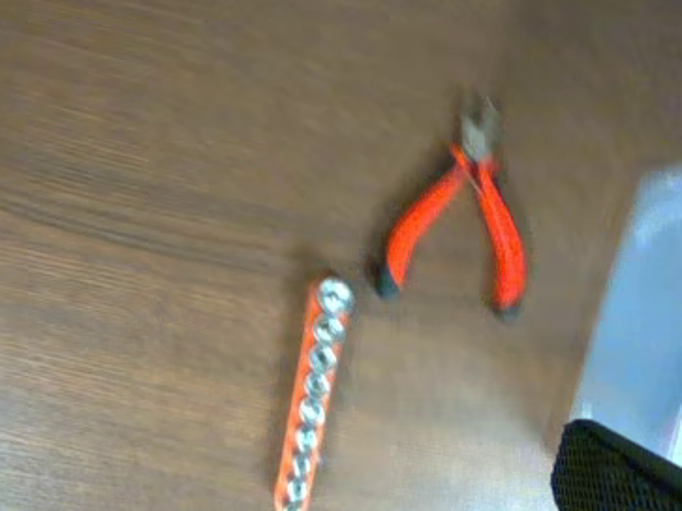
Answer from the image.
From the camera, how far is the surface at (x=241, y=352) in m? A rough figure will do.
0.31 m
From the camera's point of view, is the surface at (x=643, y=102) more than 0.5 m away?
No
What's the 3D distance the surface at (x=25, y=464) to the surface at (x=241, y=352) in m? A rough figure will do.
0.12 m
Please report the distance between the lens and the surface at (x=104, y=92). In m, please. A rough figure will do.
0.29 m
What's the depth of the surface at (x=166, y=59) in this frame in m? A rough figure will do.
0.30 m
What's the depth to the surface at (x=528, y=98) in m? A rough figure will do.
0.33 m
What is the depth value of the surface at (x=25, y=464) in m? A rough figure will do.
0.29 m
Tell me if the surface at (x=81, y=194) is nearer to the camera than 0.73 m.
Yes
